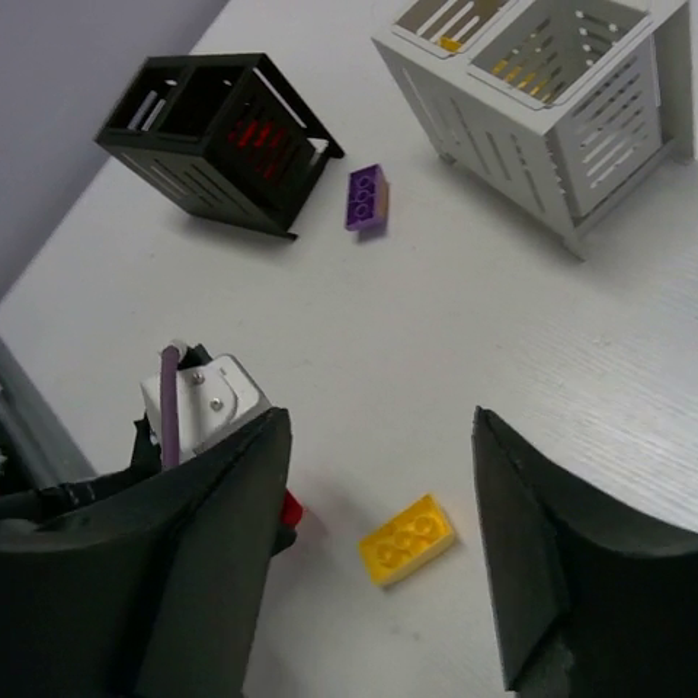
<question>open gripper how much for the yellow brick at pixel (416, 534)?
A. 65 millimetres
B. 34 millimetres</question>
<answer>B</answer>
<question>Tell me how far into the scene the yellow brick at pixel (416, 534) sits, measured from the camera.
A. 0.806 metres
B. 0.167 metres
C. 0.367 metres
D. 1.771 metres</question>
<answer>C</answer>
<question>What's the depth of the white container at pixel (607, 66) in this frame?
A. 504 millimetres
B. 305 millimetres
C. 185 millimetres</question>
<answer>B</answer>
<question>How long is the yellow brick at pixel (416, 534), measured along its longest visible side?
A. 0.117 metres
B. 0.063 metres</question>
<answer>B</answer>
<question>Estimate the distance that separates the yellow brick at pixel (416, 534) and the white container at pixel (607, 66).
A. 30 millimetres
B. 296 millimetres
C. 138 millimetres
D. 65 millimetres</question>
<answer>B</answer>
